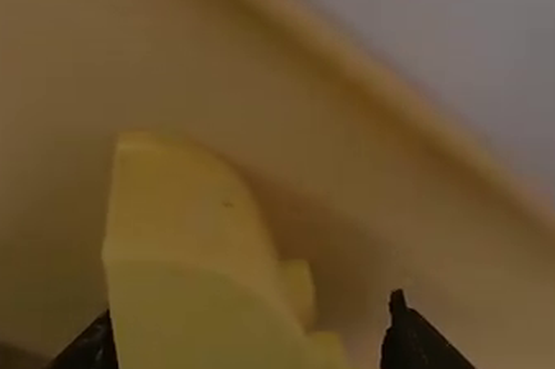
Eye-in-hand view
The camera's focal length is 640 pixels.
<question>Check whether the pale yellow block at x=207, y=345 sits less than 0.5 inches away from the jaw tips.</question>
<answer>no</answer>
